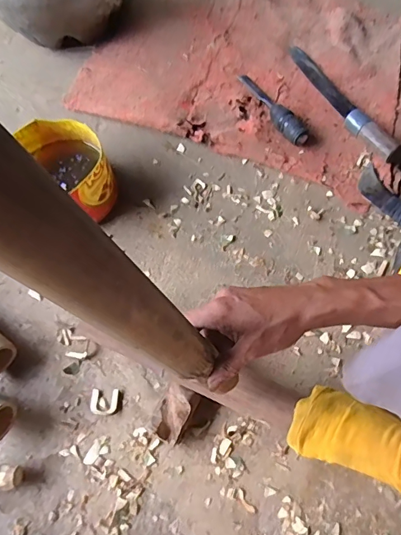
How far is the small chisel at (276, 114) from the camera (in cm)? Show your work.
Edge pixels: (239, 76), (307, 143)
Real size ≈ 16.7 cm
Size in pixels = sqrt((307 - 239)^2 + (143 - 76)^2) = 95 px
Focal length ≈ 440 px
Distance from the camera = focal length * real size / size in pixels = 440 * 16.7 / 95 = 77.3 cm
